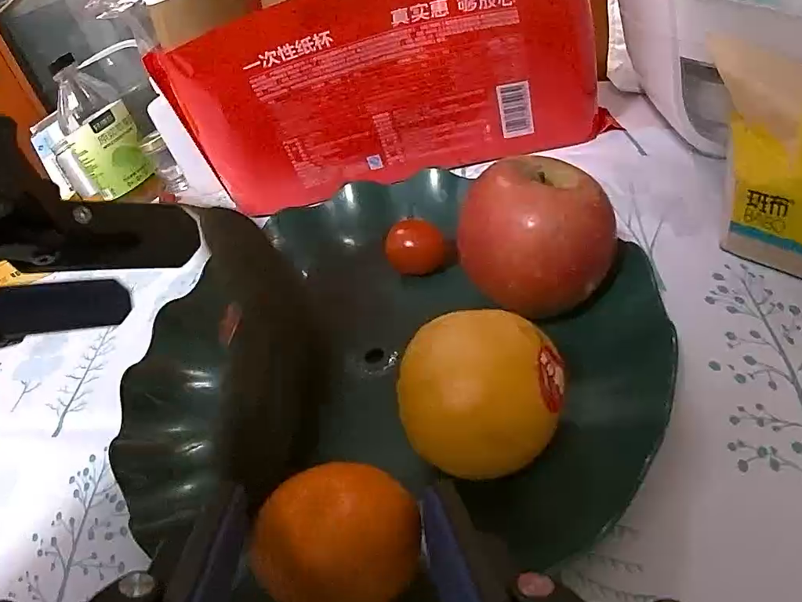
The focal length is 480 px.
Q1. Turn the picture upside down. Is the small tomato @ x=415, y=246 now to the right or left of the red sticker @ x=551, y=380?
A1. right

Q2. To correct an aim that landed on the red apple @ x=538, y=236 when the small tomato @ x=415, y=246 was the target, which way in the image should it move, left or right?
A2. left

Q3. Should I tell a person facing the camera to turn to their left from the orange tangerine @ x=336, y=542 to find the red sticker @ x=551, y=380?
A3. yes

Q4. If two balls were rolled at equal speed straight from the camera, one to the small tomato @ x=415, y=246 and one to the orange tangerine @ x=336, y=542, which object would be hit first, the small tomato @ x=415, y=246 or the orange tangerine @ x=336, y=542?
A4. the orange tangerine

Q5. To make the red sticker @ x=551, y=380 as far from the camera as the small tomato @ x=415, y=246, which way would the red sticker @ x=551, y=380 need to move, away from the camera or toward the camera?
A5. away from the camera

